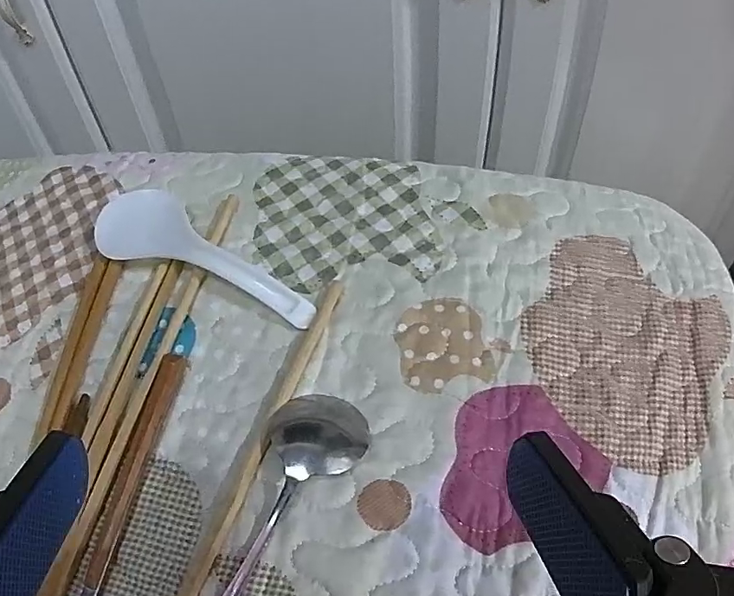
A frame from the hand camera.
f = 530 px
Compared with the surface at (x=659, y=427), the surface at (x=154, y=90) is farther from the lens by 0.294 meters.
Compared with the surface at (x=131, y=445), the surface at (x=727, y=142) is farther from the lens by 0.311 meters.
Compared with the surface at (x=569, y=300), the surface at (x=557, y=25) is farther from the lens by 0.181 meters.
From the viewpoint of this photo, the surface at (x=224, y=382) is 0.235 meters away.
